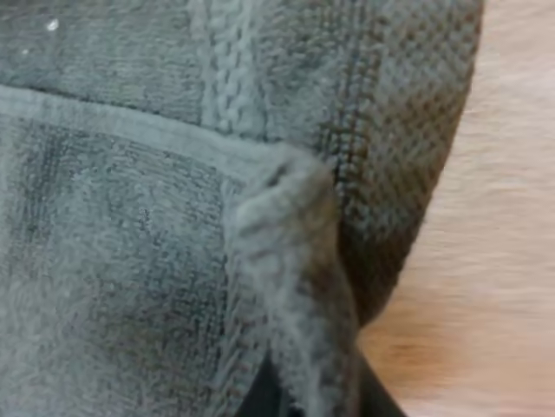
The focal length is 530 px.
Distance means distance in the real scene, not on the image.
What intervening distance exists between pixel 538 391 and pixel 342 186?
0.438 ft

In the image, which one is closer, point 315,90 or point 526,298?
point 315,90

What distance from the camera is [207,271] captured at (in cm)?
15.8

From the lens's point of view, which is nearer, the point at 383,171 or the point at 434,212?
the point at 383,171

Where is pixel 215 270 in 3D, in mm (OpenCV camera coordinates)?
(-20, 16, 156)

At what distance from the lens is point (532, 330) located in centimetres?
19.9

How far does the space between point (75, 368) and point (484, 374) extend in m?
0.148

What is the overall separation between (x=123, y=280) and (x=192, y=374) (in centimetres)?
3.7

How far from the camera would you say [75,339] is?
0.176 m

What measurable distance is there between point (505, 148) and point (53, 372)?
174 mm

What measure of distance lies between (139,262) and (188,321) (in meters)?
0.024

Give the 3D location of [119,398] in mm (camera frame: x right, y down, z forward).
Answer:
(-53, 59, 173)

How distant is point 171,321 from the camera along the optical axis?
164mm

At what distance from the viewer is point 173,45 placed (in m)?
0.155

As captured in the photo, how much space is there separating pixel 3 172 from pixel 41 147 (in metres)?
0.016

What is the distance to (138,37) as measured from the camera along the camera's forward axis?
0.158 m

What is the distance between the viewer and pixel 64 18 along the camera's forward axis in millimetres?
162

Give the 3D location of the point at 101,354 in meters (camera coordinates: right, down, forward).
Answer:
(-0.059, 0.045, 0.173)

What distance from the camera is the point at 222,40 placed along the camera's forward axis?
147mm

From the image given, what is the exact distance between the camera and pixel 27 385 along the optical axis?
185mm
